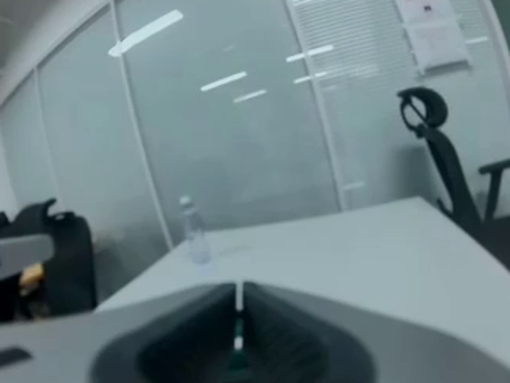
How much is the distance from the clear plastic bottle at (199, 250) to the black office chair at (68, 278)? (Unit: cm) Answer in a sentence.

The 3D distance between the clear plastic bottle at (199, 250) and the black office chair at (68, 278) comes to 54.5cm.

